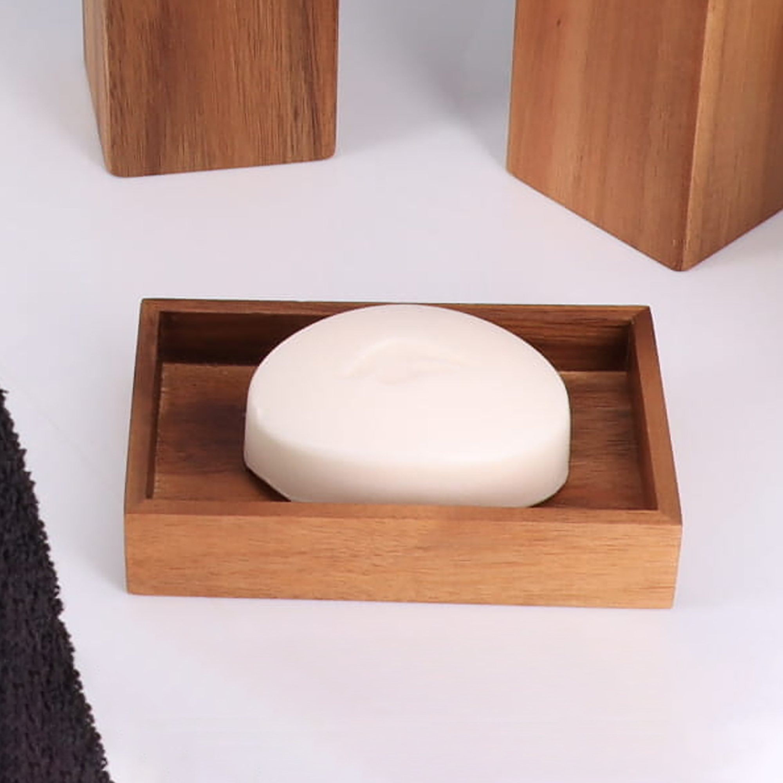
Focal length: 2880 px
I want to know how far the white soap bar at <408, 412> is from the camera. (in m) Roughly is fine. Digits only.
0.72
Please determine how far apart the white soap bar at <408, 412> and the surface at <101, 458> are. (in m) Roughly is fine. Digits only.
0.10
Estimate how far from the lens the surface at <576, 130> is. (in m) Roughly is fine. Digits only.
0.89
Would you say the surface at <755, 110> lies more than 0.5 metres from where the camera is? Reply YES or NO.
YES
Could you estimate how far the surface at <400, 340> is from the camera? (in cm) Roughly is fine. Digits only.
75
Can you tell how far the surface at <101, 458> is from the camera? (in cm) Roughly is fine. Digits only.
78
